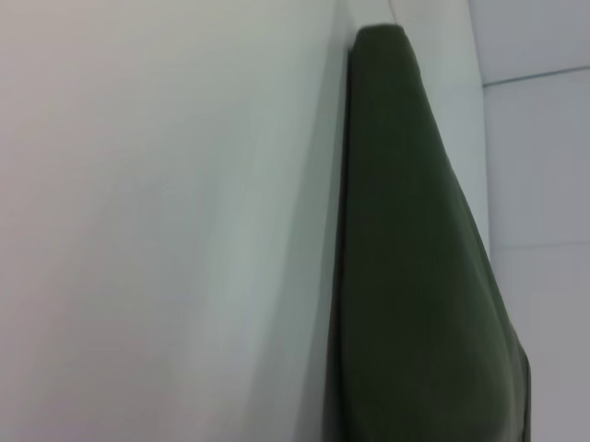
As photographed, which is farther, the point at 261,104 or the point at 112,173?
the point at 261,104

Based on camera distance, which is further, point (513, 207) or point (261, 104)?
point (513, 207)

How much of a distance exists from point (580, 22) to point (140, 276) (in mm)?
1119

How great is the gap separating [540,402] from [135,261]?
86.8 cm

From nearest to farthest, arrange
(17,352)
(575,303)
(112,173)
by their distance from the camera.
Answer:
(17,352) → (112,173) → (575,303)

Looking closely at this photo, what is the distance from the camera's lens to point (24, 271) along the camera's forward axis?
0.308 ft

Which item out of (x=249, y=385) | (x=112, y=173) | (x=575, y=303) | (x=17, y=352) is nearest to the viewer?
(x=17, y=352)

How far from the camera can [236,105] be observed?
167 mm

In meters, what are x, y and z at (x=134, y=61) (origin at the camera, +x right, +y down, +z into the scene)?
(-0.034, -0.036, 0.125)

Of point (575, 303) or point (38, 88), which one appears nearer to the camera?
point (38, 88)

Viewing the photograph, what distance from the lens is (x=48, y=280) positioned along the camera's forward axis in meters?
0.098

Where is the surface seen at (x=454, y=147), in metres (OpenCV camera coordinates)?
(0.186, -0.087, 0.636)

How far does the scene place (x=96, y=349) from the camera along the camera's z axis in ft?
0.349

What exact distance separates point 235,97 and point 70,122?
6.9cm

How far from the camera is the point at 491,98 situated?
3.774 feet

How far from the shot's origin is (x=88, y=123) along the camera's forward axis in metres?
0.111

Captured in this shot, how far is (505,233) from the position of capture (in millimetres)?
1000

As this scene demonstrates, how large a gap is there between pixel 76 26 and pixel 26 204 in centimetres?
3.8

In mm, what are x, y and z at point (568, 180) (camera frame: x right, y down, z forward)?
(491, -77, 997)

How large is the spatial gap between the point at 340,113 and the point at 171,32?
132 mm

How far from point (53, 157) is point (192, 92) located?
0.052 metres

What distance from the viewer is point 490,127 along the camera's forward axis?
44.23 inches

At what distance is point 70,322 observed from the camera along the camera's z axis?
10.1 centimetres
